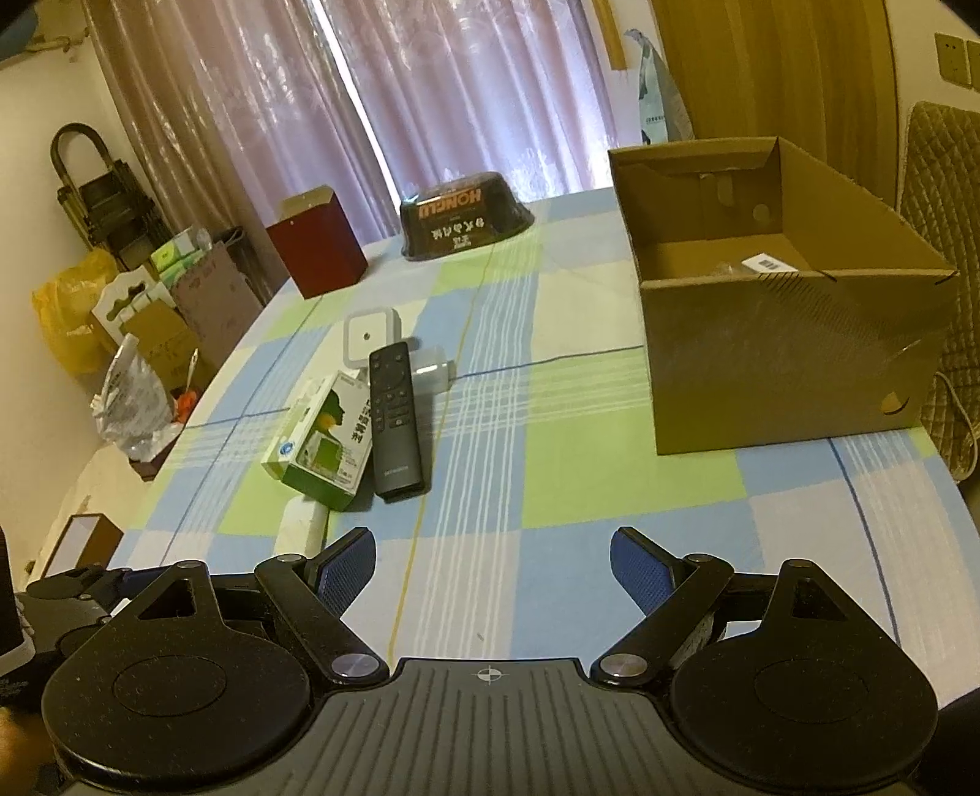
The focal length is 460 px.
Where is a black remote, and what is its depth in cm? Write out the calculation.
Location: (397, 420)
Endpoints: (371, 424), (416, 417)
Span in the image = √((416 − 371)² + (424 − 417)²) = 46 px
True span ≈ 3.8 cm
Distance from the camera = focal length × true span / span in the image = 460 × 3.8 / 46 = 38.0 cm
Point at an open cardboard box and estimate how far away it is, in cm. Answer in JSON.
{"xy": [778, 294], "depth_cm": 19.3}
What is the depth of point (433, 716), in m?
0.048
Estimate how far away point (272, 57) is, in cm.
107.8
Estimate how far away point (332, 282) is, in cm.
67.6
